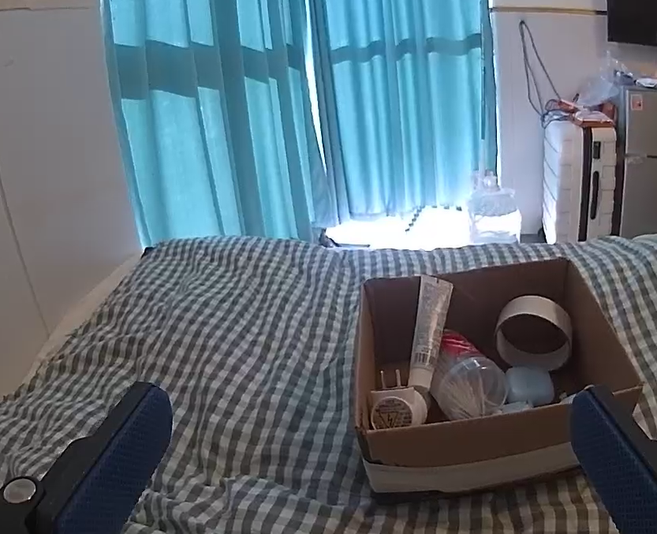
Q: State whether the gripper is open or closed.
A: It is open.
Q: Report the depth value at the cardboard box at pixel (467, 443). (Unit: cm) Digits only.
A: 31.8
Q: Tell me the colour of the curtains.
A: The curtains are turquoise blue.
Q: Does the camera see the point at (651, 153) at a greater distance than the point at (226, 386)?
A: Yes.
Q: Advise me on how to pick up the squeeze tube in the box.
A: Grip it gently around its middle so the contents aren't squeezed out.
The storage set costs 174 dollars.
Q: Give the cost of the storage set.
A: The storage set costs 174 dollars.
Q: Let me know the depth of the white tube at pixel (432, 332). (Unit: cm) Digits only.
A: 42.8
